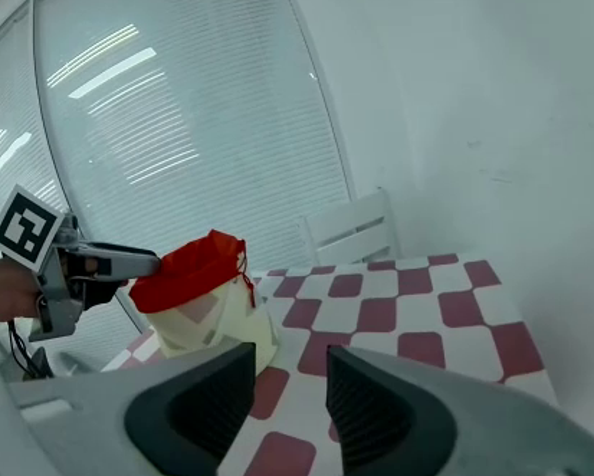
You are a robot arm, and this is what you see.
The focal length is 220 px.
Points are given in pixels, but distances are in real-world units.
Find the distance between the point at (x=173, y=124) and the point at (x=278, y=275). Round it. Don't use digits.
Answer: Sixty-four centimetres.
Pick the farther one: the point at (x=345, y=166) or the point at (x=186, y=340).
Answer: The point at (x=345, y=166).
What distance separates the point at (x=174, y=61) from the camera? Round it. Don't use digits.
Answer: Fifty-eight centimetres.
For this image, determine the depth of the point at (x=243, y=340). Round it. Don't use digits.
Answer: Twenty-nine centimetres.
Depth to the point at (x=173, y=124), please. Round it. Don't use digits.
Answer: Sixty-six centimetres.
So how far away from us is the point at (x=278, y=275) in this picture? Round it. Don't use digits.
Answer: Sixty centimetres.
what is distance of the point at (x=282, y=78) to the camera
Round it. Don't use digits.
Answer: Sixty-six centimetres.
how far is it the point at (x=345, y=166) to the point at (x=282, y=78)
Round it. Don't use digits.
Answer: Thirty-nine centimetres.
